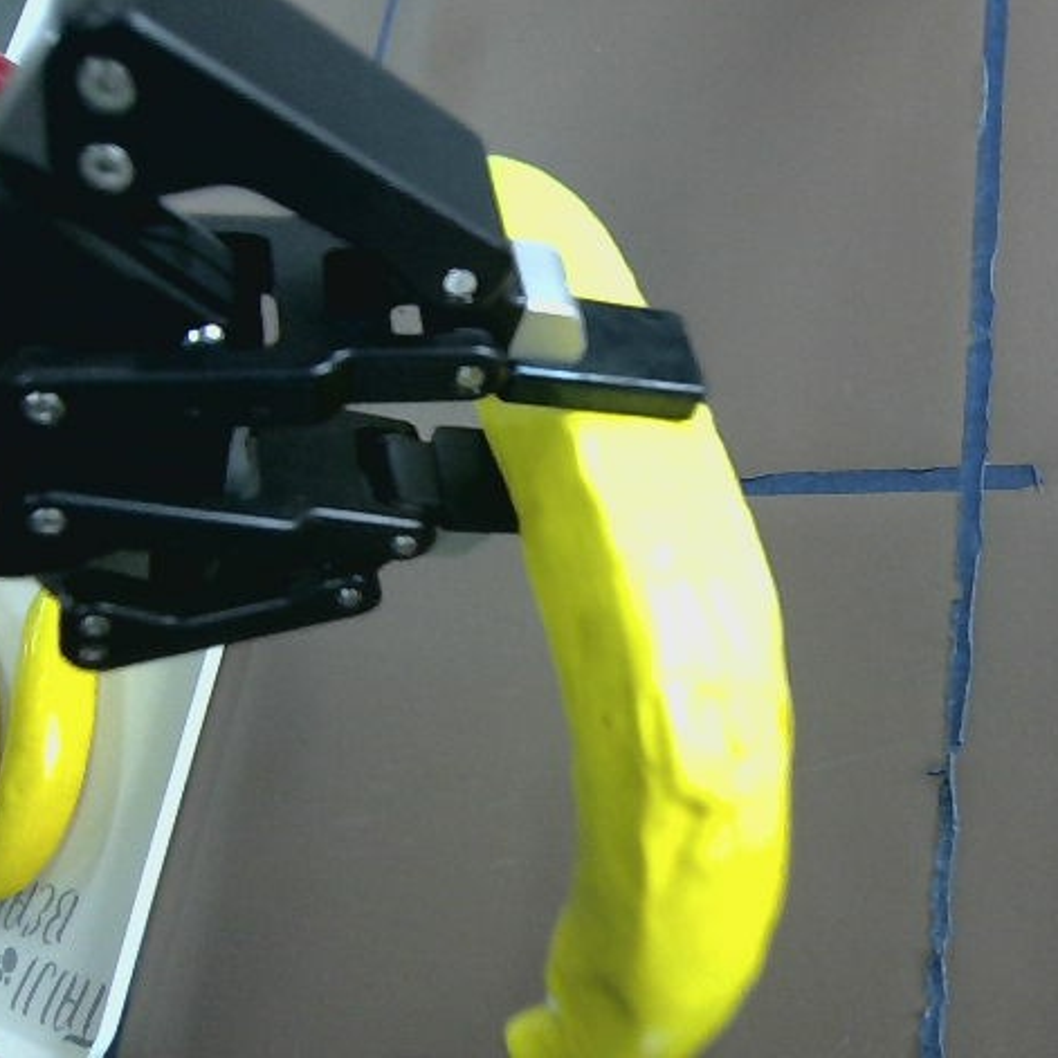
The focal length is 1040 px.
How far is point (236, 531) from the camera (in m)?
0.166
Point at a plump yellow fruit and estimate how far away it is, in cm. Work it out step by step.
Location: (55, 692)
Edges: (5, 748), (84, 774)
Span in the image = sqrt((84 - 5)^2 + (774 - 748)^2) = 83 px
True span: about 4.6 cm
Distance = focal length * true span / span in the image = 1040 * 4.6 / 83 = 57.6 cm
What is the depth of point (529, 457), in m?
0.184
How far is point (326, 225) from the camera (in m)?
0.140
